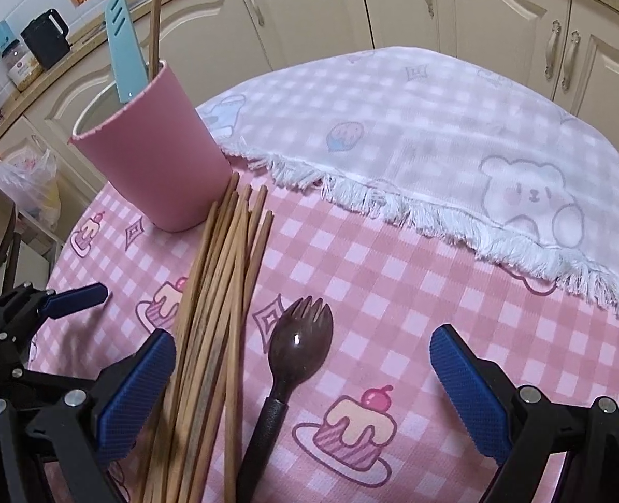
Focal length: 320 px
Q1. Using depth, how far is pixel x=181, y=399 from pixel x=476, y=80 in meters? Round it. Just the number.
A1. 0.34

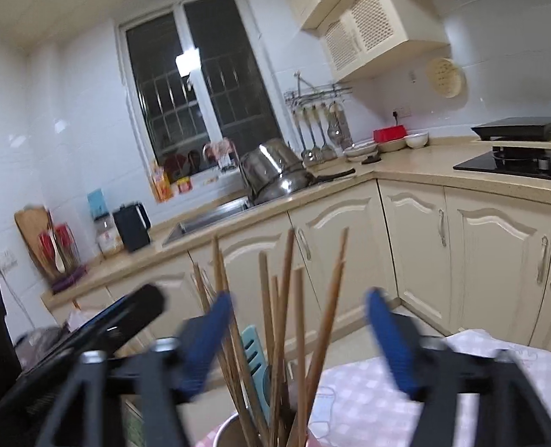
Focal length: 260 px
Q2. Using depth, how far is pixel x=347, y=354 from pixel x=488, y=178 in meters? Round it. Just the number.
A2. 1.00

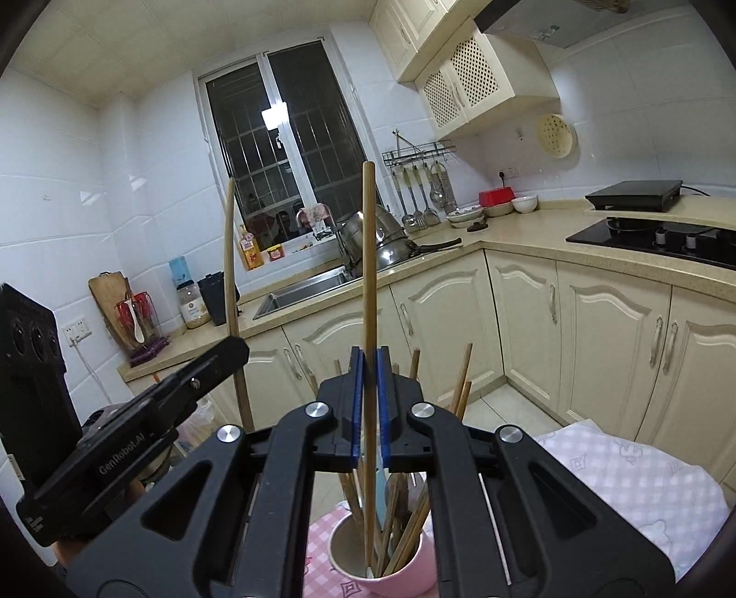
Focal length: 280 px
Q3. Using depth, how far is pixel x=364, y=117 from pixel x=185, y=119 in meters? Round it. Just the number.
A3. 1.09

